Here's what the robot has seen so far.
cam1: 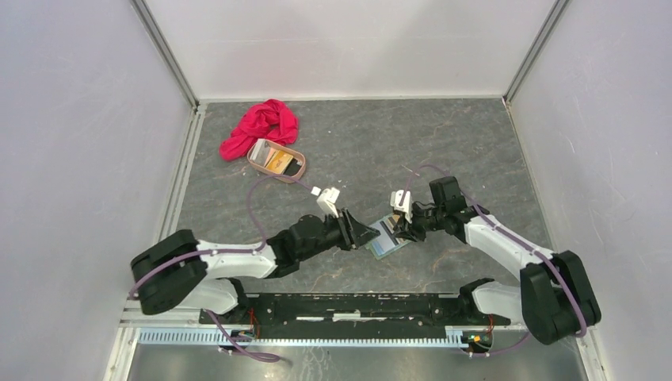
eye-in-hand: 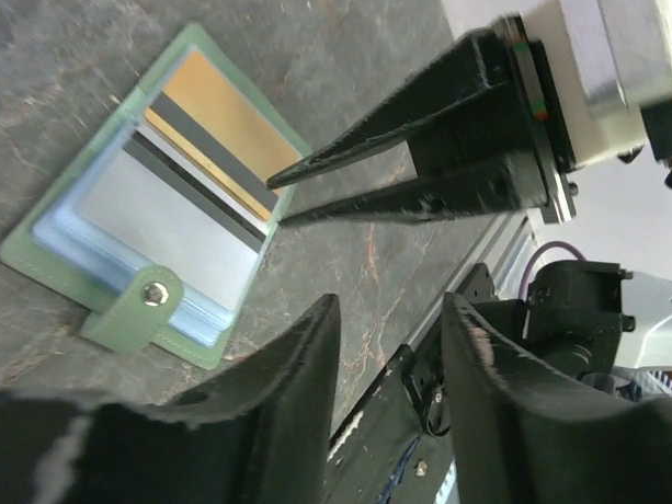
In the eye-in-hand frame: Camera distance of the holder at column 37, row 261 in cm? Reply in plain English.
Depth: 18.3 cm.
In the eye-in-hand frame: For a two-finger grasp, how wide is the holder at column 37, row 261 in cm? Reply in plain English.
Looks like 9.8 cm.
